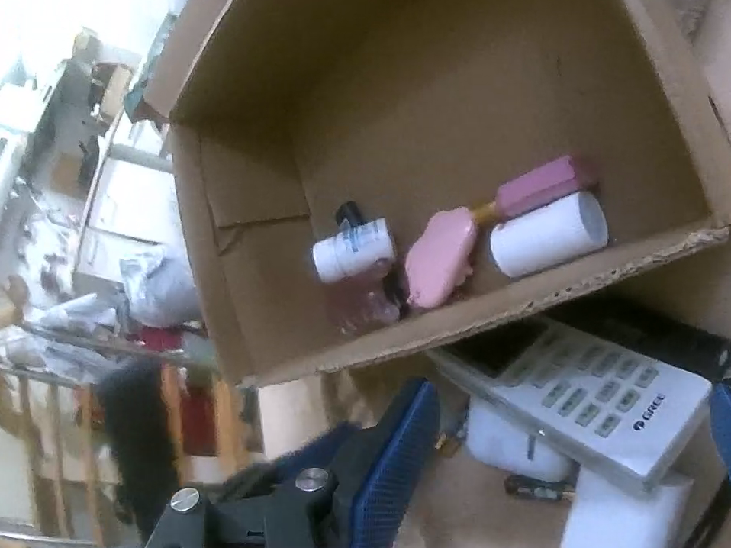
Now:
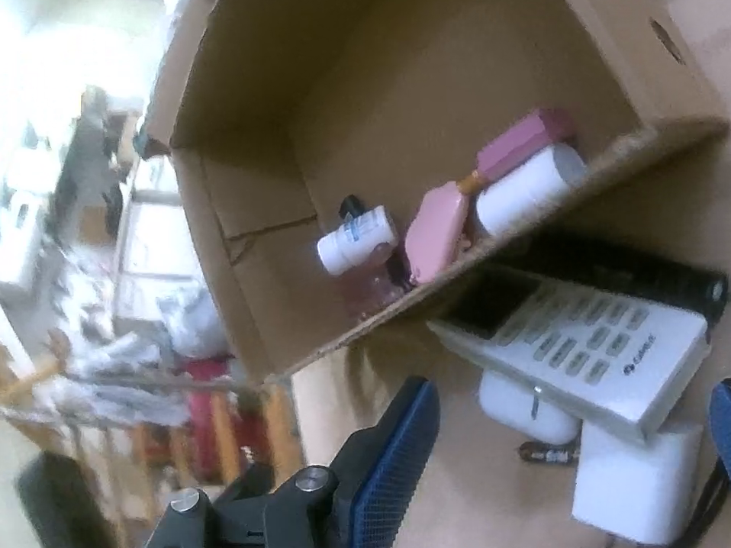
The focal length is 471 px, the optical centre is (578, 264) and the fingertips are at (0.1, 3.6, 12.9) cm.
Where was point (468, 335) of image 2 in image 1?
[471, 369]
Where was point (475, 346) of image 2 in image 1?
[479, 382]
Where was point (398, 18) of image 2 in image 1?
[426, 30]
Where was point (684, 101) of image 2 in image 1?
out of view
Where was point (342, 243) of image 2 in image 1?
[340, 251]
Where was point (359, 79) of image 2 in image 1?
[375, 85]
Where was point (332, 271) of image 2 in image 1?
[325, 278]
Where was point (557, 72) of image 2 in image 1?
[587, 118]
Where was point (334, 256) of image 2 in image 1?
[329, 263]
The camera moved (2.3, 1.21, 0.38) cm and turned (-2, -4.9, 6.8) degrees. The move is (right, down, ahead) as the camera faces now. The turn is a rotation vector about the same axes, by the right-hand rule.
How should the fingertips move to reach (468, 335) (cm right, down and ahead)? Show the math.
Match in image 1: (471, 369)
Lens distortion: small
With the camera's turn undone = (471, 369) rotated by (2, 4.9, -6.8) degrees = (525, 360)
Shift in x = 525 - 468 = 57 px
Pixels from centre = 525 - 578 = -53 px
Depth = (focal length × move right - pixels from centre × move ahead) / shift = (471 × 2.3 - (-53) × 0.38) / 57 = (1083.3 - (-20.14)) / 57 = 1103.44 / 57 = 19.4 cm
Right of the camera = (x - centre x) × depth / focal length = (468 - 578) × 19.4 / 471 = -4.5 cm
Down from the camera = (y - centre y) × depth / focal length = (335 - 264) × 19.4 / 471 = 2.9 cm
From the fingertips = (right, down, depth) - fingertips = (-4.5, 2.9, 19.4) - (0.1, 3.6, 12.9) = (-4.6, -0.7, 6.5) cm
Would closing now pinch that exact spot? no
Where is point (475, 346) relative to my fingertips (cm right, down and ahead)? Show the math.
Match in image 1: (479, 382)
Lens distortion: small
With the camera's turn undone = (479, 382) rotated by (2, 4.9, -6.8) degrees = (534, 372)
Shift in x = 534 - 475 = 59 px
Pixels from centre = 534 - 578 = -44 px
Depth = (focal length × move right - pixels from centre × move ahead) / shift = (471 × 2.3 - (-44) × 0.38) / 59 = (1083.3 - (-16.72)) / 59 = 1100.02 / 59 = 18.6 cm
Right of the camera = (x - centre x) × depth / focal length = (475 - 578) × 18.6 / 471 = -4.1 cm
Down from the camera = (y - centre y) × depth / focal length = (346 - 264) × 18.6 / 471 = 3.2 cm
From the fingertips = (right, down, depth) - fingertips = (-4.1, 3.2, 18.6) - (0.1, 3.6, 12.9) = (-4.2, -0.4, 5.7) cm
Would closing now pinch that exact spot? no
